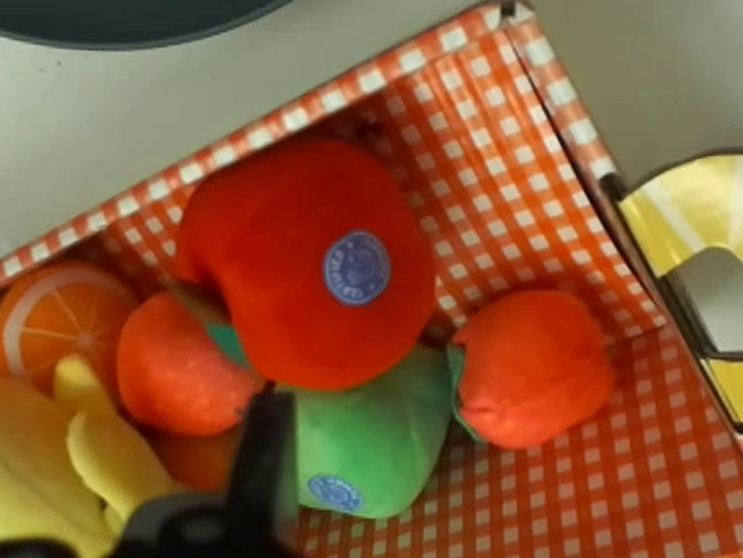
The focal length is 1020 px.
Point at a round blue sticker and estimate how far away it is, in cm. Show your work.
Location: (356, 263)
Edges: (341, 238), (372, 299)
Apparent size = sqrt((372 - 341)^2 + (299 - 238)^2) = 68 px
Actual size: about 2.0 cm
Depth = focal length * actual size / apparent size = 1020 * 2.0 / 68 = 30.0 cm
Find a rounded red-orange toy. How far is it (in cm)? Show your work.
Location: (536, 375)
Edges: (458, 385), (606, 348)
Apparent size = sqrt((606 - 458)^2 + (385 - 348)^2) = 153 px
Actual size: about 5.0 cm
Depth = focal length * actual size / apparent size = 1020 * 5.0 / 153 = 33.3 cm
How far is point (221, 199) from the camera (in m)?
0.30
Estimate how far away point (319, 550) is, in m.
0.39
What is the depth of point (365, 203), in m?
0.30
